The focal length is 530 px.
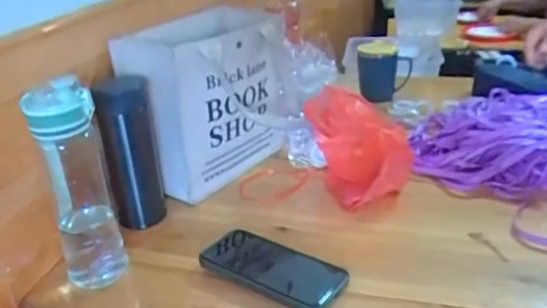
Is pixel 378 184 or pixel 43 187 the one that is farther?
pixel 378 184

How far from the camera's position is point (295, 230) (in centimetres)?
68.7

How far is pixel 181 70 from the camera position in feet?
2.330

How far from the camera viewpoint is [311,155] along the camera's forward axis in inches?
33.64

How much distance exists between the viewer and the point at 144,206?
28.27 inches

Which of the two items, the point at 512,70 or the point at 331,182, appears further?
the point at 512,70

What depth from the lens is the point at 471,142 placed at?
78.4 cm

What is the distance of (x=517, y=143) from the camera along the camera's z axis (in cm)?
74.3

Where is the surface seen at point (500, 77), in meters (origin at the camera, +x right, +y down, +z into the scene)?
(0.439, -0.148, 1.032)

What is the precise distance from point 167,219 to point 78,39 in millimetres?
279

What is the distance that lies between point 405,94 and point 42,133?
87.3 cm

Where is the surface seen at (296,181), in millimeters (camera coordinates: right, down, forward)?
(35, 41, 812)

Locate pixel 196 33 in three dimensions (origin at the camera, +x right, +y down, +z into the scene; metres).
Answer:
(-0.129, -0.203, 0.897)

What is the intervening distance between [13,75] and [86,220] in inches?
12.23

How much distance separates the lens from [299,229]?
0.690 m

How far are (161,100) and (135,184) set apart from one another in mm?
120

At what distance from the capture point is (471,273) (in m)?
0.587

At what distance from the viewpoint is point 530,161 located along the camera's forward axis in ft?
2.415

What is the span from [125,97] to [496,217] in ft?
1.604

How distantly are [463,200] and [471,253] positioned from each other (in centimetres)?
11.7

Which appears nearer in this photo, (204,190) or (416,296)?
(416,296)

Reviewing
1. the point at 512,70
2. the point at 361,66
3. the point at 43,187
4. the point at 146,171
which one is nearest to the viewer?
the point at 43,187

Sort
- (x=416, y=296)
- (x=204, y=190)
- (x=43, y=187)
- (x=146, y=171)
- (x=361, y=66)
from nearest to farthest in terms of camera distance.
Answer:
(x=416, y=296) → (x=43, y=187) → (x=146, y=171) → (x=204, y=190) → (x=361, y=66)
